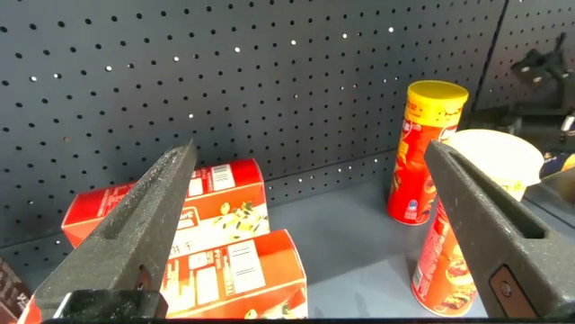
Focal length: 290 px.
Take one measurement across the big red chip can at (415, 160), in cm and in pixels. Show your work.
Physical span ≈ 21.7 cm
Edges: (396, 220), (441, 81)
Span in pixels = sqrt((441 - 396)^2 + (220 - 81)^2) = 146 px
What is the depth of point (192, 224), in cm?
33.2
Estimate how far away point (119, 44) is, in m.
0.36
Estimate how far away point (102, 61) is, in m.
0.37
